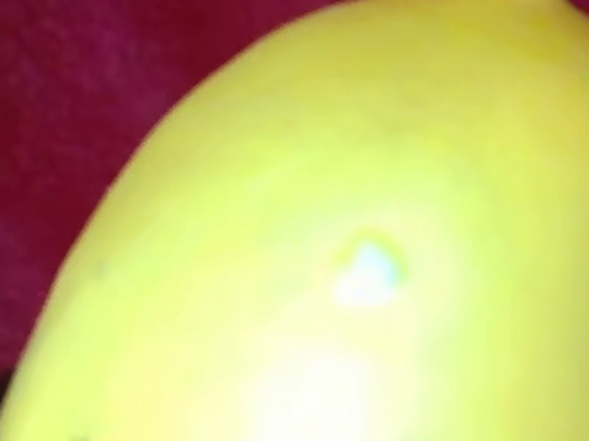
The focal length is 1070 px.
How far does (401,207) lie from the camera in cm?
7.6

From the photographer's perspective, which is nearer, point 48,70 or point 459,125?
point 459,125

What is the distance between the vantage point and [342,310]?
74 millimetres

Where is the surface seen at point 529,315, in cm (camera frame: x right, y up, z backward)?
(1.6, -0.7, -7.5)

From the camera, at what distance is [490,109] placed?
0.267 ft

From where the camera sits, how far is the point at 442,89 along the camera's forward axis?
82 millimetres

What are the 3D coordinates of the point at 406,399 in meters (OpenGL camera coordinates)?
(0.007, -0.012, -0.071)

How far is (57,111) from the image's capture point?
0.142 meters

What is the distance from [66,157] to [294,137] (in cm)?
6.9

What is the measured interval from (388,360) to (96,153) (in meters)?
0.080

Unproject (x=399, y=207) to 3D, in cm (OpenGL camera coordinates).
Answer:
(0.7, 0.1, -7.6)

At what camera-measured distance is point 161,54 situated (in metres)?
0.141

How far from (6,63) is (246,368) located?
8.3 centimetres

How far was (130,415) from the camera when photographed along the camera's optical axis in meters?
0.076

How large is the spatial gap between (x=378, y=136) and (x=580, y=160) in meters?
0.016

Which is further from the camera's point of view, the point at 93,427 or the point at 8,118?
the point at 8,118

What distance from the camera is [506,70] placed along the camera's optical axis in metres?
0.085

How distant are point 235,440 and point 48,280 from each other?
8.0cm

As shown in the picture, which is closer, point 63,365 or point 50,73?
point 63,365

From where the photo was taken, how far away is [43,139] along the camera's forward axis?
0.469ft
